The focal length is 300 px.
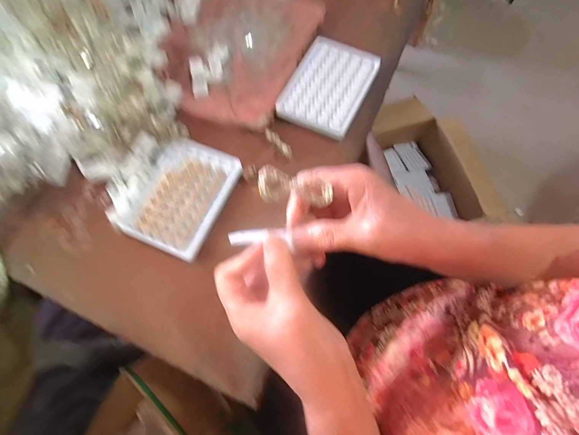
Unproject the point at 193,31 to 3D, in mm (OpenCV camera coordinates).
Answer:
(-142, -273, 448)

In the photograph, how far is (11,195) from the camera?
0.357 metres

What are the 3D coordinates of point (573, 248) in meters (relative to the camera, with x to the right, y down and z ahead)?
(0.248, 0.027, 0.266)

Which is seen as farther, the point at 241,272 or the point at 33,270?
the point at 33,270

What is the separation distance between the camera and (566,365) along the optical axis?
17.5 cm

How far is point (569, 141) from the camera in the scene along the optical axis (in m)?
1.092

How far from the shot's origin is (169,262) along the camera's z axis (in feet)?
1.126

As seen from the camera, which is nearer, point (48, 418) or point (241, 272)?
point (241, 272)

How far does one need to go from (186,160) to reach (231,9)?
0.263 meters

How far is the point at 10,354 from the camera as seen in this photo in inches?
15.91

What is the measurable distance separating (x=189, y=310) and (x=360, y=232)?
0.708 feet

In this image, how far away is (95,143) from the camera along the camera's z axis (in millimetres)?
360

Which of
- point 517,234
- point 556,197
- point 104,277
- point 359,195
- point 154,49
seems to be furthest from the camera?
point 556,197

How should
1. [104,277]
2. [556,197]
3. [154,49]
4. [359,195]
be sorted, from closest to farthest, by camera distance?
[359,195] < [104,277] < [154,49] < [556,197]

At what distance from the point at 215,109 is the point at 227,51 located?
0.097 metres

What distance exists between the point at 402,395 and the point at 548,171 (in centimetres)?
124.5

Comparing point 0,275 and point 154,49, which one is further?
point 154,49

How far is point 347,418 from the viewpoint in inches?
7.98

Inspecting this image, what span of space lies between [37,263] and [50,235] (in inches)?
1.35

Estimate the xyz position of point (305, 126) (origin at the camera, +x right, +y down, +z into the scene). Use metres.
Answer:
(0.021, -0.117, 0.392)

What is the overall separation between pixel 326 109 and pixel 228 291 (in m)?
0.272

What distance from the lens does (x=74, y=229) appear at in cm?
36.7

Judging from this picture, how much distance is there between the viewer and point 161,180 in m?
0.361
